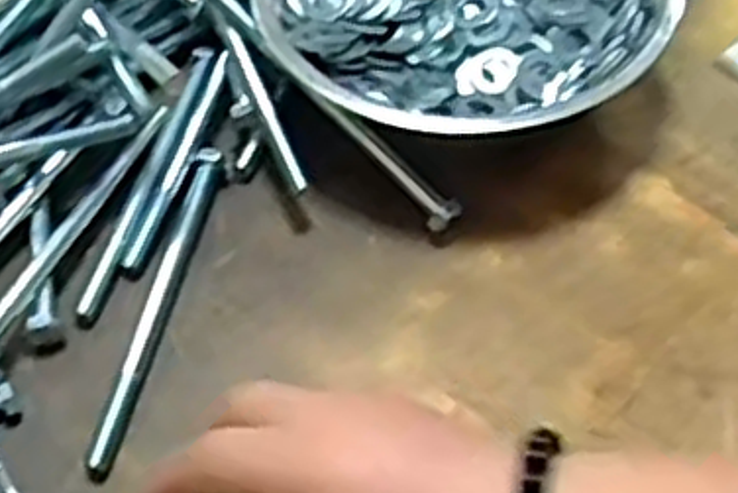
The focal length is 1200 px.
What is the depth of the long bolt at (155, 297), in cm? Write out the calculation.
Edges: (215, 151), (93, 480)
Actual size: about 14.6 cm
Apparent size = sqrt((215 - 93)^2 + (480 - 151)^2) = 351 px
Distance = focal length * actual size / apparent size = 1200 * 14.6 / 351 = 49.9 cm
